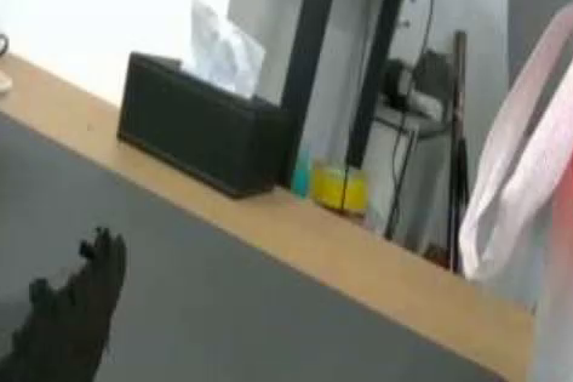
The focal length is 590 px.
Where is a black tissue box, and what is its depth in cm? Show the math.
Position in the image: (221, 137)
Edge pixels: (125, 93), (281, 163)
Size in pixels = sqrt((281 - 125)^2 + (163 - 93)^2) = 171 px
Physical size: about 25.1 cm
Depth = focal length * physical size / size in pixels = 590 * 25.1 / 171 = 86.6 cm
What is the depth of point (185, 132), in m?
0.86
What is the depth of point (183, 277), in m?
0.55
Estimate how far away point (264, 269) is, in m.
0.63
